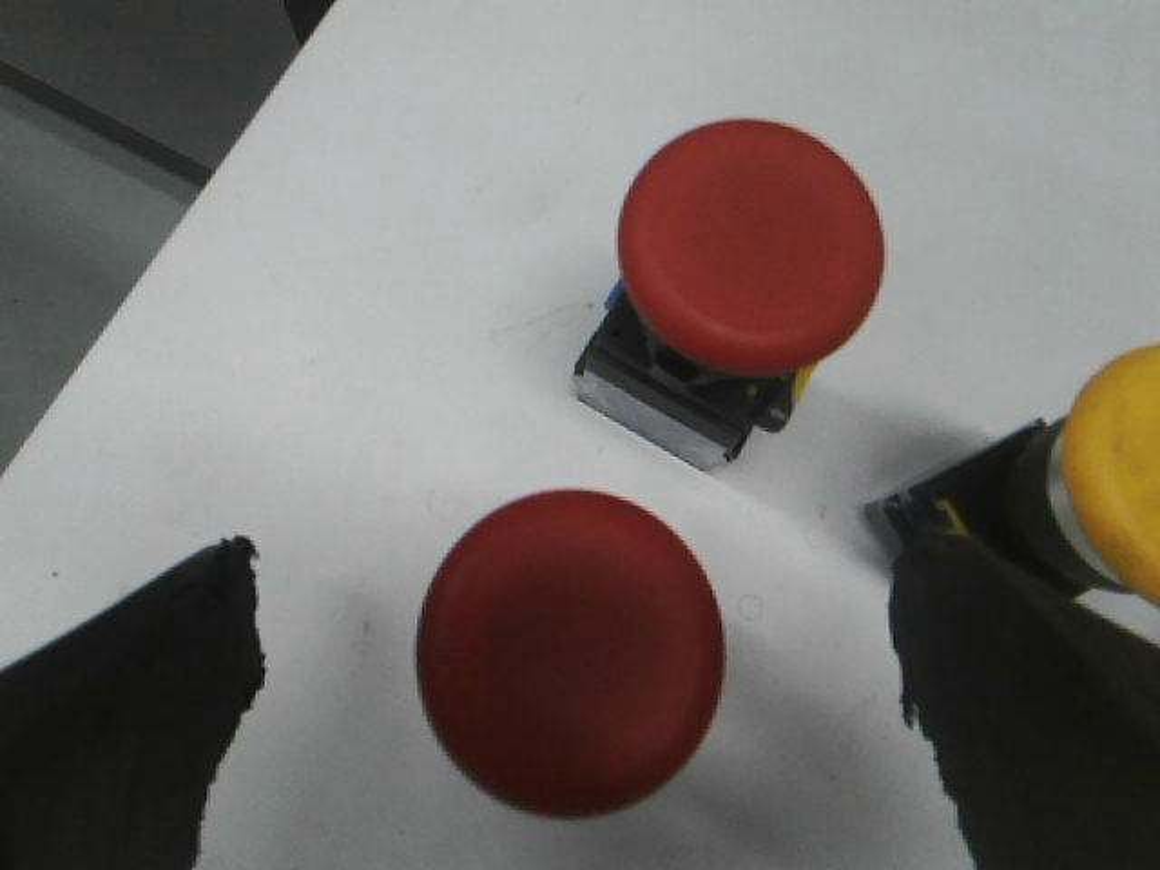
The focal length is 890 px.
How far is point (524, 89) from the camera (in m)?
0.214
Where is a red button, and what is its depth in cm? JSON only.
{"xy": [573, 644], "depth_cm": 10.9}
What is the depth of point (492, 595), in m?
0.110
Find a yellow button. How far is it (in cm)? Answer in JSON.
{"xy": [1113, 425], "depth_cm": 12.2}
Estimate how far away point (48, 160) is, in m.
0.942
